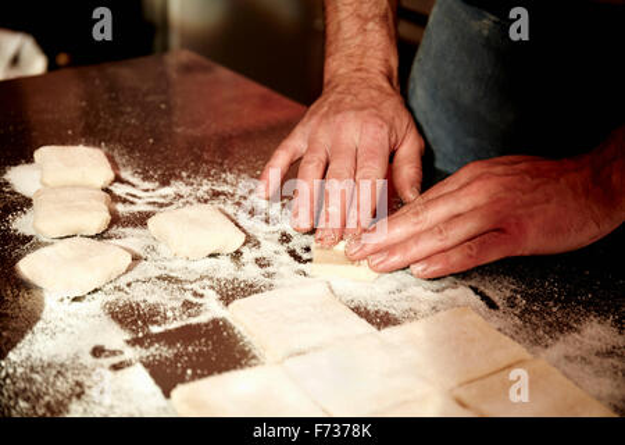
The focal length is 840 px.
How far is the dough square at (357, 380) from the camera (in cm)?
45.5
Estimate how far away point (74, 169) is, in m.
0.605
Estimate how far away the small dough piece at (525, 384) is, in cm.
45.2
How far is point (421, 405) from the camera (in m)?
0.442
